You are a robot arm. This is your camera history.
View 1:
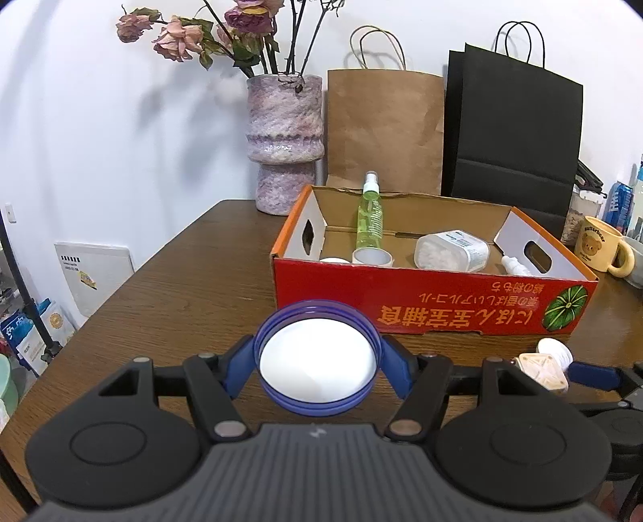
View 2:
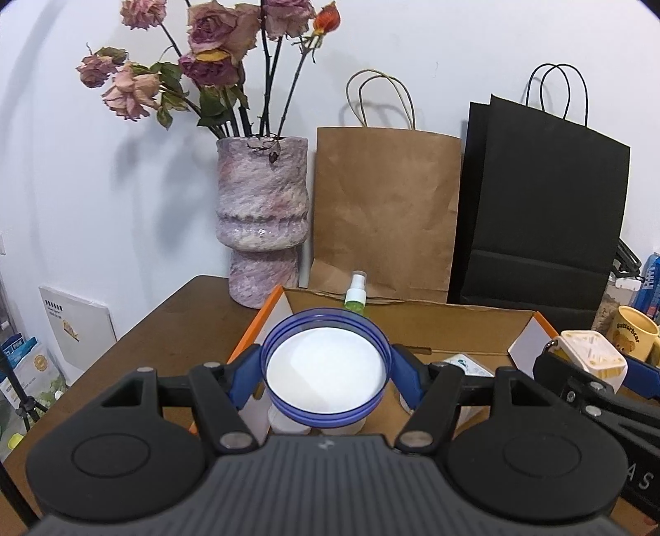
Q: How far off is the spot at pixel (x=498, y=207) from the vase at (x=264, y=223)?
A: 29.6 centimeters
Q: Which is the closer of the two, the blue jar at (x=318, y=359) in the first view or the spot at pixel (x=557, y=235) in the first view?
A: the blue jar at (x=318, y=359) in the first view
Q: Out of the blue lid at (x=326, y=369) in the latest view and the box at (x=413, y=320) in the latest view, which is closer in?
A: the blue lid
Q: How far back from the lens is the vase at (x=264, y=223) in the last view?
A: 38.0 centimeters
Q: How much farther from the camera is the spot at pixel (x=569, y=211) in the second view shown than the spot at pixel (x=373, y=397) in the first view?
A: 11.2 centimeters
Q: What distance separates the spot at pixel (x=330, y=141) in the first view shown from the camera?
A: 50.2 centimeters
